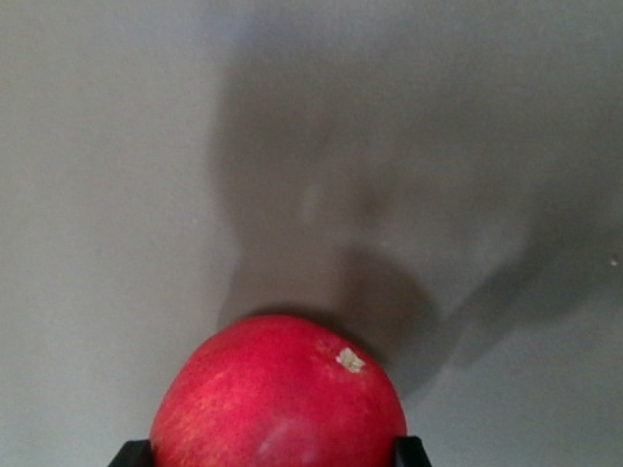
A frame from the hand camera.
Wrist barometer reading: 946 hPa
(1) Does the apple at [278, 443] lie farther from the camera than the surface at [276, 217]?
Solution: No.
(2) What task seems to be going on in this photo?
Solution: The robot seems to be picking up or putting down a fruit on a plain grey surface.
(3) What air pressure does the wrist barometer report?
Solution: The wrist barometer reports 946 hPa.
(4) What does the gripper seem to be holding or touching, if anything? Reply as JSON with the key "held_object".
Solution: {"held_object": "round red fruit"}
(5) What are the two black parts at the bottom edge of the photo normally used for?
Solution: Grasping objects
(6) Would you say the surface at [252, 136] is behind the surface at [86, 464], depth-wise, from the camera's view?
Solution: No.
